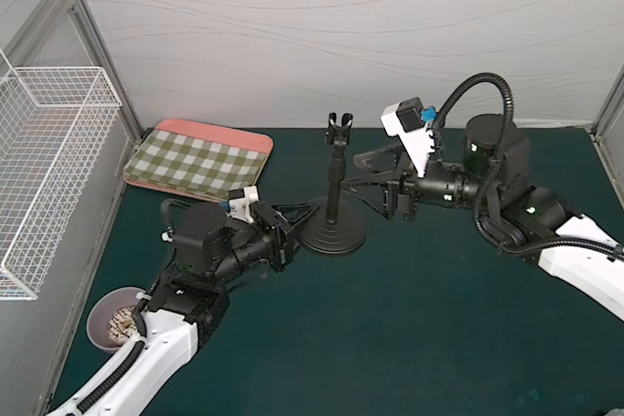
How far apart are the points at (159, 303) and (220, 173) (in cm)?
58.0
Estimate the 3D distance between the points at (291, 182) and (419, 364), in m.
0.49
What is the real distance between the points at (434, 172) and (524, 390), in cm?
46.3
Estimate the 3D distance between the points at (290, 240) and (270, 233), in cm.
3.1
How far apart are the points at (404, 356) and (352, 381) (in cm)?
10.2
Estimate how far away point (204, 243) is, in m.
0.59
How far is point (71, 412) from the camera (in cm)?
43.4
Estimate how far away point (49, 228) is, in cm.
62.6
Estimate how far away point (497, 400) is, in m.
0.83
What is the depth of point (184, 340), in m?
0.56
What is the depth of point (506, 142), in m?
0.54
